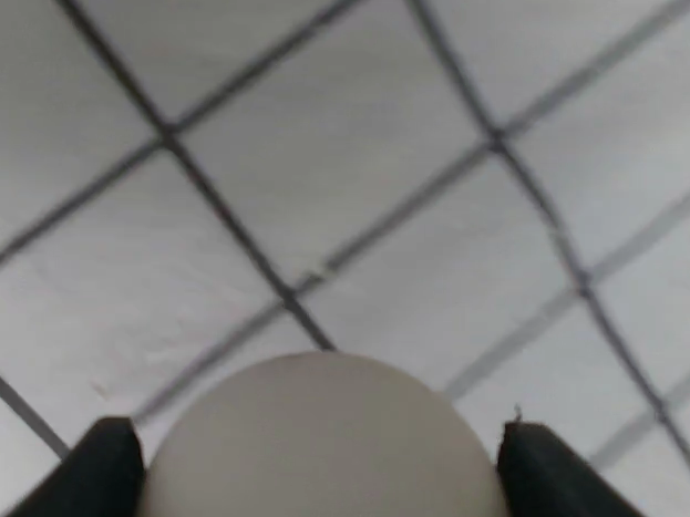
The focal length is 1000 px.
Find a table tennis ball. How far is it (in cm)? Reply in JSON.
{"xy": [323, 514], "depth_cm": 9.7}
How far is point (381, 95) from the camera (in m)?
0.157
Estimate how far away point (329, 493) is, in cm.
9.9
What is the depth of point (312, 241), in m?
0.160
